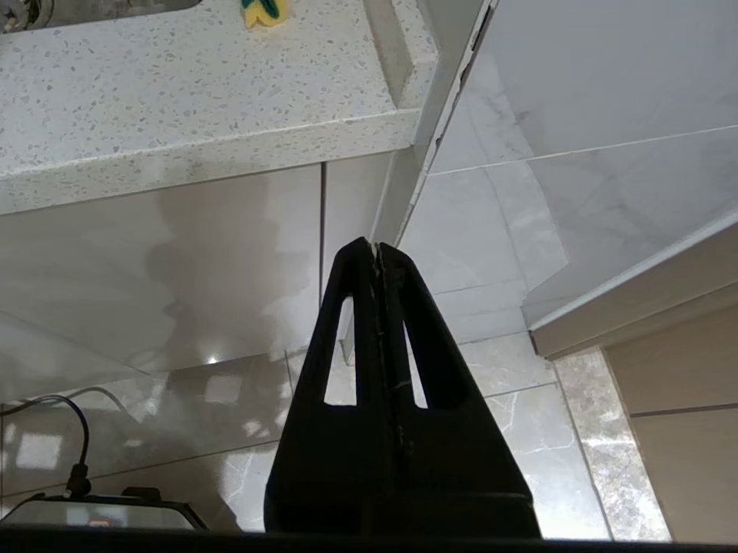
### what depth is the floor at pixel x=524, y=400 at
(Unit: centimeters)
113.2 cm

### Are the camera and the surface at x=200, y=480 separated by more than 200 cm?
No

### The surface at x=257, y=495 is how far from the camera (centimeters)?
100.7 cm

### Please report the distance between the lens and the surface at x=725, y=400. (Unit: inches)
35.2 in

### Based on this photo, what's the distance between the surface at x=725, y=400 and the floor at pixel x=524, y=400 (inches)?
14.2 in

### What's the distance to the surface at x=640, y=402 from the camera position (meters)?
1.088 m

